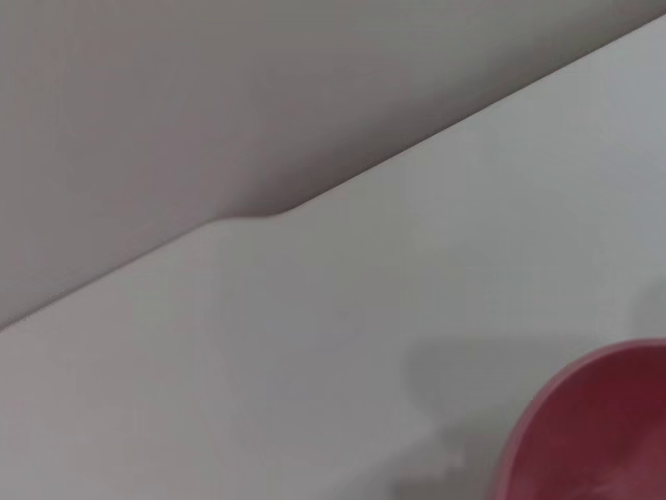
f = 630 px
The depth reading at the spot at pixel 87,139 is 34.3 cm.
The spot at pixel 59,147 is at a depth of 34.0 cm.
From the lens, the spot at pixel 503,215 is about 37.1 cm away.
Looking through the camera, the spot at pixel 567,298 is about 33.3 cm away.
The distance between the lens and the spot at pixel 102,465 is 35.3 cm.
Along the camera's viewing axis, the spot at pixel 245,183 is 41.4 cm out.
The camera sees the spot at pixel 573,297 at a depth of 33.2 cm.
